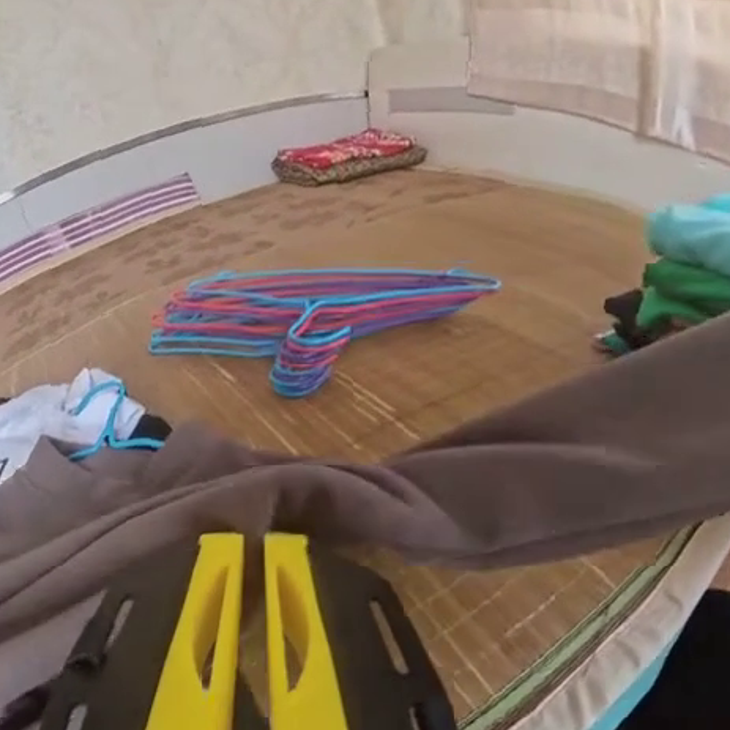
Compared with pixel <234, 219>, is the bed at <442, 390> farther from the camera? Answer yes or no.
No.

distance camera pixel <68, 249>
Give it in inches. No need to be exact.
I'd say 69 in.

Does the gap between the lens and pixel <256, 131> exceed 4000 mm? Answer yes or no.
No.

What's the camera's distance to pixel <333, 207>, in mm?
The camera is 1646 mm from pixel <333, 207>.

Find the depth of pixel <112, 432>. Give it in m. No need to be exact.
0.48 m, roughly.

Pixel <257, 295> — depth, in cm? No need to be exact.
About 70 cm from the camera.

